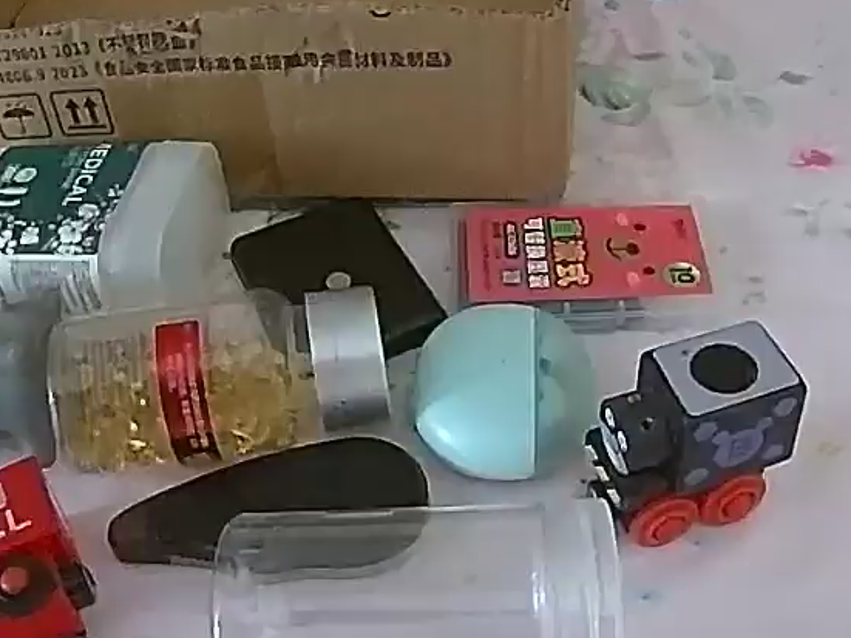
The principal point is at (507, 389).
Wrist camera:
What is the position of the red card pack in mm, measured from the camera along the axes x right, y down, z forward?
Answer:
30, -44, 367
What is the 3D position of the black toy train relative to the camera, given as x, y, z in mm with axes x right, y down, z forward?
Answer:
50, 12, 274
